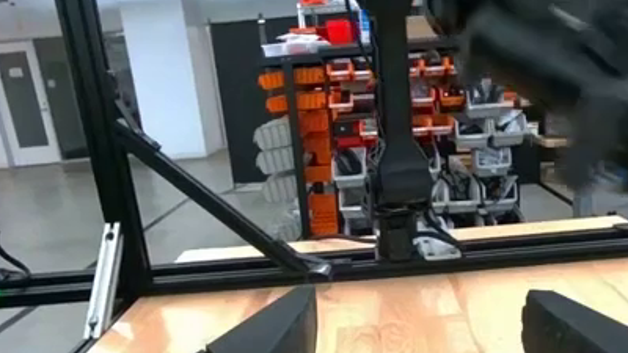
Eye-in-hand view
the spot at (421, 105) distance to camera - 2.27 m.
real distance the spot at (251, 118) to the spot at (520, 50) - 4.45 m.
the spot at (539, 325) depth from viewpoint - 0.09 m.
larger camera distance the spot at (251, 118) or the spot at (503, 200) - The spot at (251, 118).
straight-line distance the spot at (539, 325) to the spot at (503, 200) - 2.32 m.
